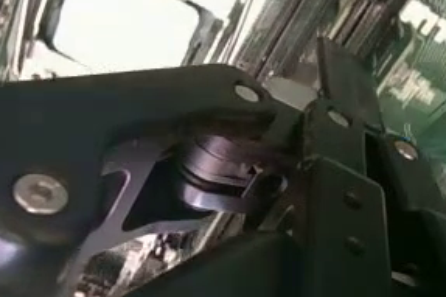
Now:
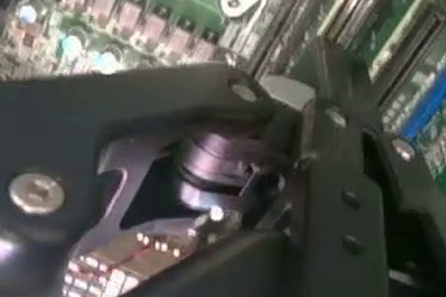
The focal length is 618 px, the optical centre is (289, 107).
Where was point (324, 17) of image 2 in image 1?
hidden
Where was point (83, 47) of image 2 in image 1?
hidden
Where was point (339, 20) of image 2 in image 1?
hidden
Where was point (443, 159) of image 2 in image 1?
out of view
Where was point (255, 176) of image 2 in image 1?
moved
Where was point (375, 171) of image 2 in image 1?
on the gripper
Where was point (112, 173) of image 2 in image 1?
on the gripper
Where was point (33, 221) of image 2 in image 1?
on the gripper
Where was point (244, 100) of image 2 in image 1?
on the gripper
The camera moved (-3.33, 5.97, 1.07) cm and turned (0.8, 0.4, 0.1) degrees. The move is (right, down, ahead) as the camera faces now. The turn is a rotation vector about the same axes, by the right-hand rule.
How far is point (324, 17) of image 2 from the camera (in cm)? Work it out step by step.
Match in image 1: hidden, so can't triangulate
Estimated depth ~ 23.2 cm
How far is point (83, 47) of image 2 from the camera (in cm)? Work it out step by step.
Match in image 1: hidden, so can't triangulate
Estimated depth ~ 24.5 cm
